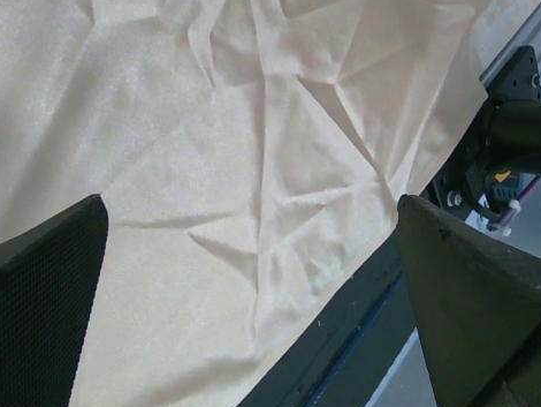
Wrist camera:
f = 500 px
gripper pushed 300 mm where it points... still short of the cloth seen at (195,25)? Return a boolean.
False
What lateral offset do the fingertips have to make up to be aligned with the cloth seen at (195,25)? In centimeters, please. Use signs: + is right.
-2.8
